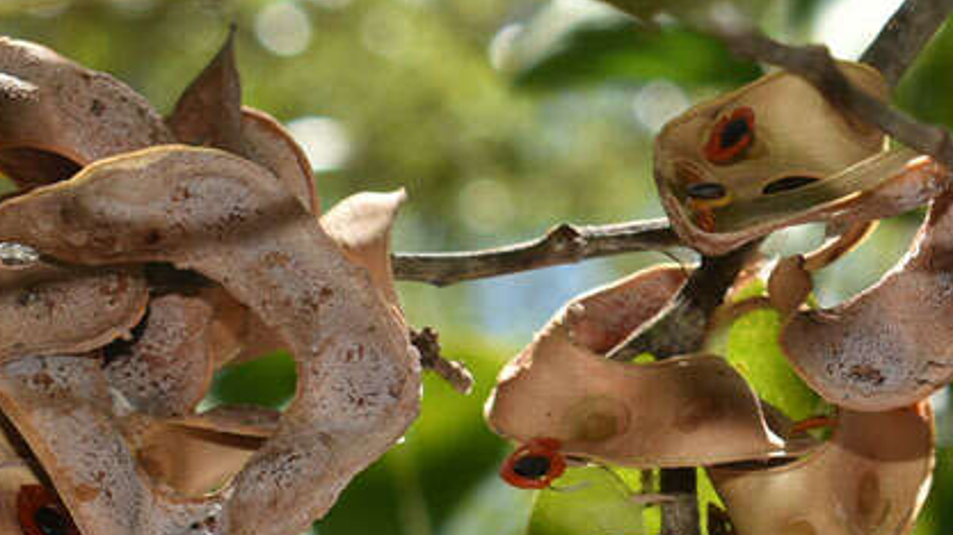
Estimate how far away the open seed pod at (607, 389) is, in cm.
47.7
